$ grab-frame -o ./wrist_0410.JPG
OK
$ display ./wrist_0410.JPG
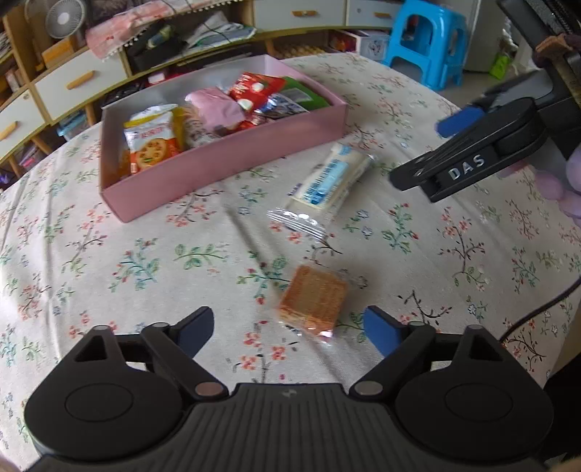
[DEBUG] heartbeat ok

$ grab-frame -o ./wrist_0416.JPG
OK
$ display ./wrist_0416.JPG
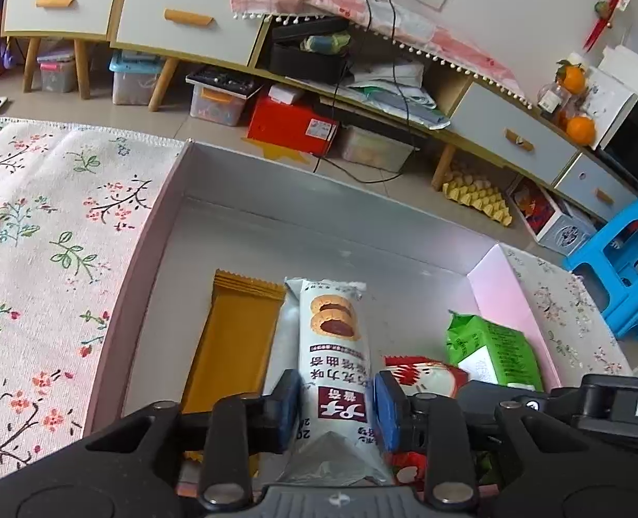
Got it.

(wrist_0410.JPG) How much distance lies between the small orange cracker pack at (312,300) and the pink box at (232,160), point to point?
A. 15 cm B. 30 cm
A
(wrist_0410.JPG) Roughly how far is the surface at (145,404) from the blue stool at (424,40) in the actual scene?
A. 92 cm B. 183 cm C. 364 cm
B
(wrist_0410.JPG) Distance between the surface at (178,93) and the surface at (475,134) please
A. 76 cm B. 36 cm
B
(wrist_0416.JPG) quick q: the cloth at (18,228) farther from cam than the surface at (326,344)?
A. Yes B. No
A
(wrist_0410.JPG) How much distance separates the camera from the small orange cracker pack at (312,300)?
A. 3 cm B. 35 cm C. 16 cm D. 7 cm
C
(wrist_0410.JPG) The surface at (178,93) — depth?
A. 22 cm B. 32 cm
B
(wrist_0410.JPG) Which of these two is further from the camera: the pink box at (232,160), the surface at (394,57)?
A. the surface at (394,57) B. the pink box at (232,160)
A
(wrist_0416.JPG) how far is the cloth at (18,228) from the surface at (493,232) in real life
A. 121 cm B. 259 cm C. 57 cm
A
